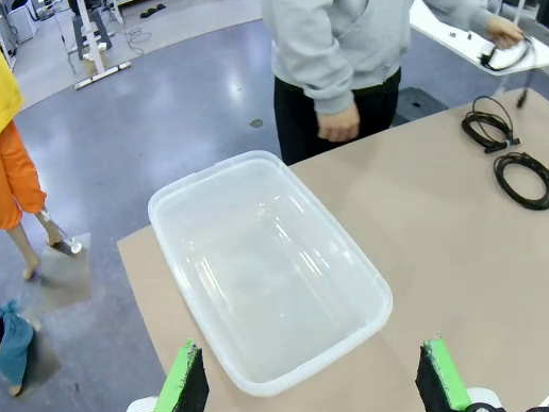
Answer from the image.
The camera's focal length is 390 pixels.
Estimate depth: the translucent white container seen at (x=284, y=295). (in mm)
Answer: 563mm
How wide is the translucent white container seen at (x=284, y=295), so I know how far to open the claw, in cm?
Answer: 21.5cm
